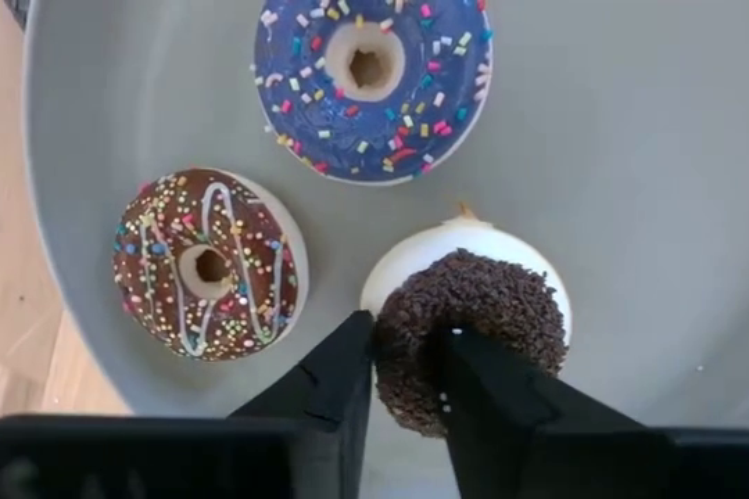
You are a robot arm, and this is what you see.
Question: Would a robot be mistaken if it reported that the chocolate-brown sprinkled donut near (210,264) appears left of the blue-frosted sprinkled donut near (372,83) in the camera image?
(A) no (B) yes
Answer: A

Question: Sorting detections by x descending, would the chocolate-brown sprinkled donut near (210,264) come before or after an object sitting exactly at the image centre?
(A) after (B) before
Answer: A

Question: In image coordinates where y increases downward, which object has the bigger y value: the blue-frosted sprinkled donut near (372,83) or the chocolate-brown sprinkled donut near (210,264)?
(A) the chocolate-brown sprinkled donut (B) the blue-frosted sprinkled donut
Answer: A

